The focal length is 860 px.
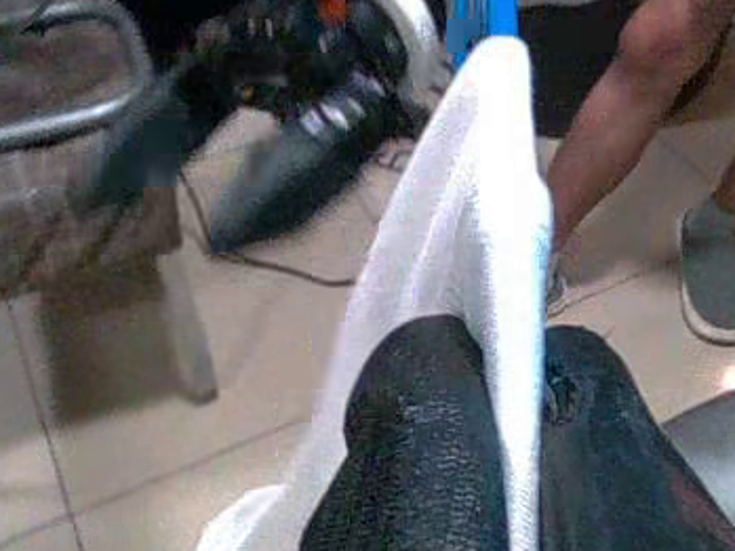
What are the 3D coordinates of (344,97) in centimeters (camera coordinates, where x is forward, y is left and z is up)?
(27.1, 0.7, 5.6)

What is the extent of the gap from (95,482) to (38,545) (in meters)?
0.095

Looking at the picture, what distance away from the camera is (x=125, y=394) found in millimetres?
1158

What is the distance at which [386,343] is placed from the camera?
0.269 ft

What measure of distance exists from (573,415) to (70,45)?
40.55 inches

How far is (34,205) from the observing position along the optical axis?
2.776 ft

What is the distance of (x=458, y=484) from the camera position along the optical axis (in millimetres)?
64

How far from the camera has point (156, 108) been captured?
0.309 metres

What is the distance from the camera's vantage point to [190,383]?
45.00 inches

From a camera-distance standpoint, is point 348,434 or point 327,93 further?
point 327,93

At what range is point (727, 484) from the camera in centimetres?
35.4

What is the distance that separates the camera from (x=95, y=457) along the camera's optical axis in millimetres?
1094

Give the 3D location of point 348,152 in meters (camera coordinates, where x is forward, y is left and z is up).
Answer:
(0.268, 0.006, 0.038)

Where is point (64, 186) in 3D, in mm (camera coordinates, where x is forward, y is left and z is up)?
(853, 295, 86)

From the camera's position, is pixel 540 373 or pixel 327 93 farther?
pixel 327 93

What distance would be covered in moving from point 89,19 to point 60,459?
1.775 ft

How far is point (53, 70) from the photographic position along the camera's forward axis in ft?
3.159

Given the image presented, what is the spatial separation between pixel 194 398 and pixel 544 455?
1130 mm

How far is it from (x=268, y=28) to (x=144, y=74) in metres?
0.706
